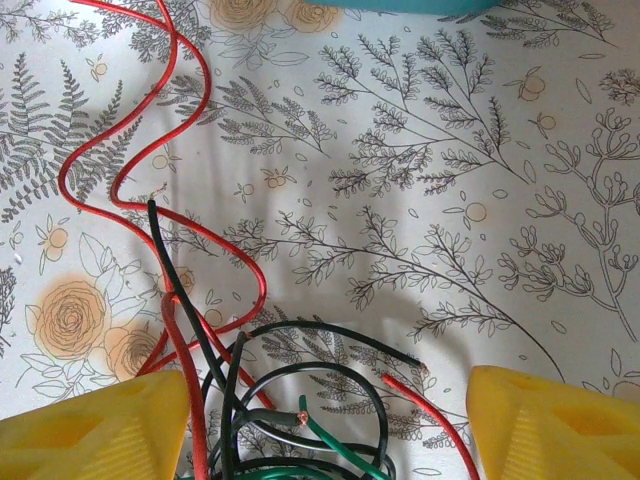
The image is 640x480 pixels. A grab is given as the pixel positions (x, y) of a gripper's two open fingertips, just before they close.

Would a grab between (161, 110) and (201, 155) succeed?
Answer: Yes

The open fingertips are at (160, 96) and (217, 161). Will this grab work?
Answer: Yes

